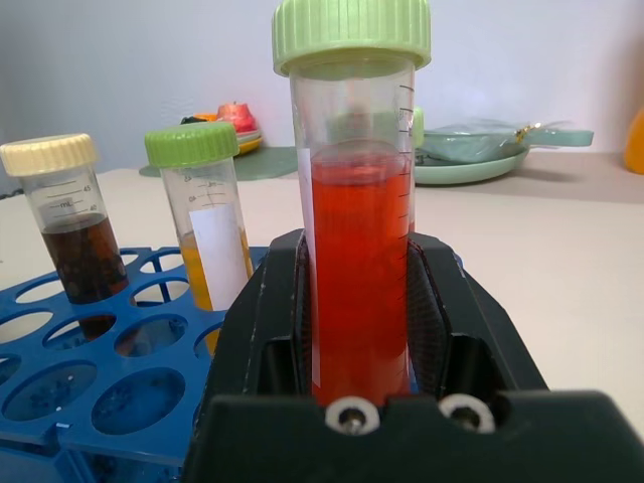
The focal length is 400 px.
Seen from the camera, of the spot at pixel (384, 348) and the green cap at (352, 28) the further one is the spot at pixel (384, 348).
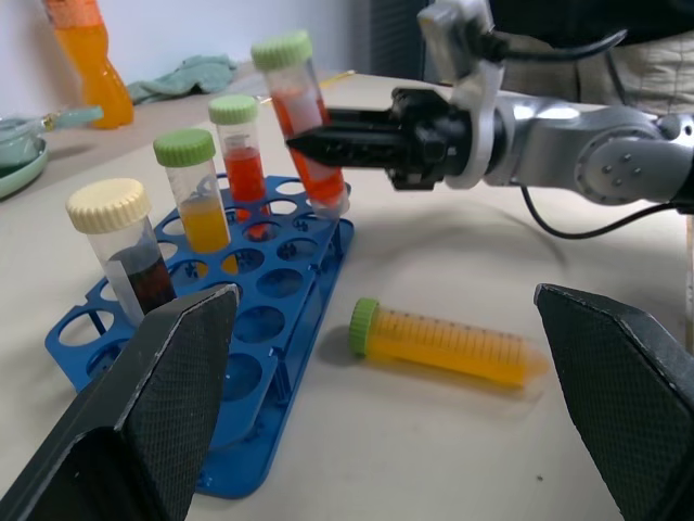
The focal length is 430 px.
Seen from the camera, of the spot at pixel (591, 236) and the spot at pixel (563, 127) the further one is the spot at pixel (591, 236).
